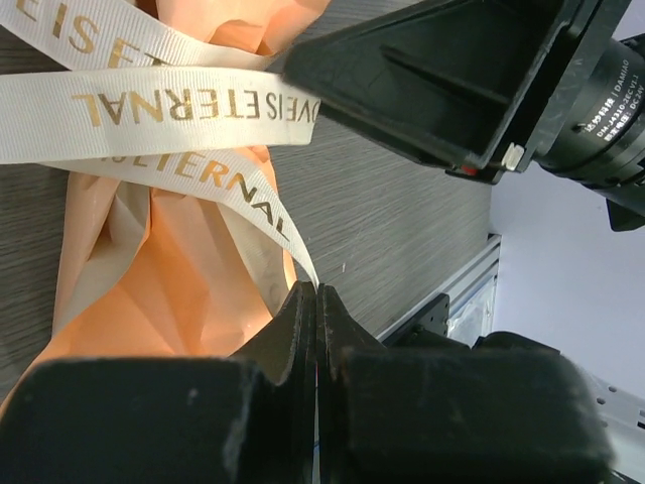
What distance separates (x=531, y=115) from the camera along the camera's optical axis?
0.15 meters

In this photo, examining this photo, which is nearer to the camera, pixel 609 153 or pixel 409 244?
pixel 609 153

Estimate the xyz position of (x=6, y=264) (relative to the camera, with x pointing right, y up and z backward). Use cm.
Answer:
(-12.8, -0.8, -15.8)

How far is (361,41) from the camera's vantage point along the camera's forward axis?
0.14 meters

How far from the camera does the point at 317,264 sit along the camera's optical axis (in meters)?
0.31

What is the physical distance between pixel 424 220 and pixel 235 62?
0.33 m

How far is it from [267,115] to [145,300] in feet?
0.30

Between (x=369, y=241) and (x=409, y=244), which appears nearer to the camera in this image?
(x=369, y=241)

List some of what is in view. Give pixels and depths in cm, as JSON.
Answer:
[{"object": "paper", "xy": [152, 292], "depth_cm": 16.3}, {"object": "ribbon", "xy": [152, 105], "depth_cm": 12.4}]

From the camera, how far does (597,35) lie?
137 millimetres

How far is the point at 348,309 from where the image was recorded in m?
0.35

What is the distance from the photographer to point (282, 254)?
0.16 metres

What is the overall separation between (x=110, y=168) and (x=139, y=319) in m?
0.07

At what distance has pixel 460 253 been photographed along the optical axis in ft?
1.75

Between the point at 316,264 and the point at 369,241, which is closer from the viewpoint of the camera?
the point at 316,264

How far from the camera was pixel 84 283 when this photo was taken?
14.6 centimetres

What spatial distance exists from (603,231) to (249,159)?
1.886 ft

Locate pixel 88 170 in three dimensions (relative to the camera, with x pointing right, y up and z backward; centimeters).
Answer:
(-8.0, 2.5, -13.4)
